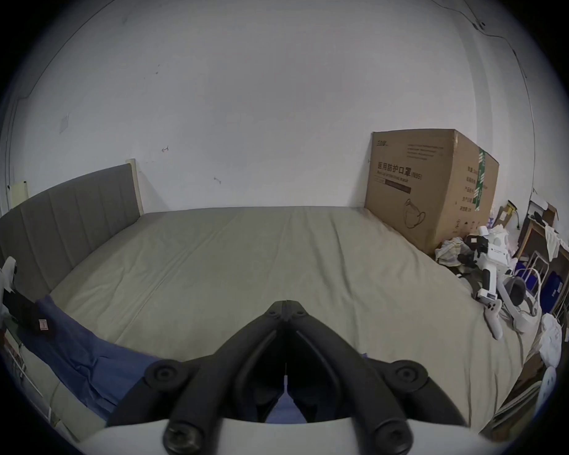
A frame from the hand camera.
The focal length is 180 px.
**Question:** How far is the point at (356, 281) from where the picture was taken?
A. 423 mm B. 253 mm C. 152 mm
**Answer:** A.

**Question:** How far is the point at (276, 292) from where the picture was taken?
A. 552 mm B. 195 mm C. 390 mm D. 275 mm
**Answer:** C.

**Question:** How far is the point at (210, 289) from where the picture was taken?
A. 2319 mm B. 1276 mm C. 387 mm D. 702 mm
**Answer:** C.

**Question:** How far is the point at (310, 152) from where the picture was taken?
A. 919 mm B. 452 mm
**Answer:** A.

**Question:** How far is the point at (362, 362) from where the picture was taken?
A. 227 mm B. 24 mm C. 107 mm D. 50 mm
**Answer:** D.

